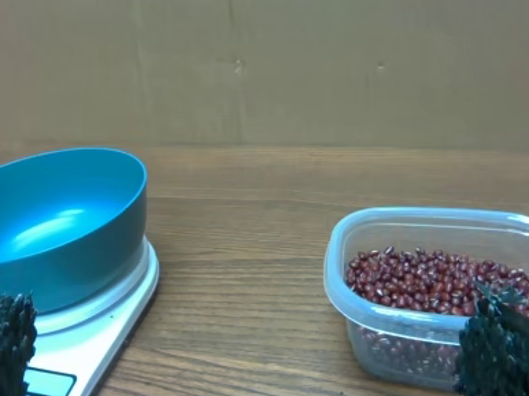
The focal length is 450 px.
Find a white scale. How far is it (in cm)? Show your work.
Pixel: (85, 330)
Opposite edges: (64, 308), (123, 349)
Apparent size = √((123 - 64)² + (349 - 308)²) = 72 px
Actual size ≈ 5.0 cm
Distance = focal length × actual size / apparent size = 450 × 5.0 / 72 = 31.2 cm
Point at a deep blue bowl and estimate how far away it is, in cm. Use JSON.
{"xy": [33, 229], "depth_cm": 40.2}
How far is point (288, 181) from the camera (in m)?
0.547
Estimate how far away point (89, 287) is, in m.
0.310
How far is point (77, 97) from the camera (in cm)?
69.4
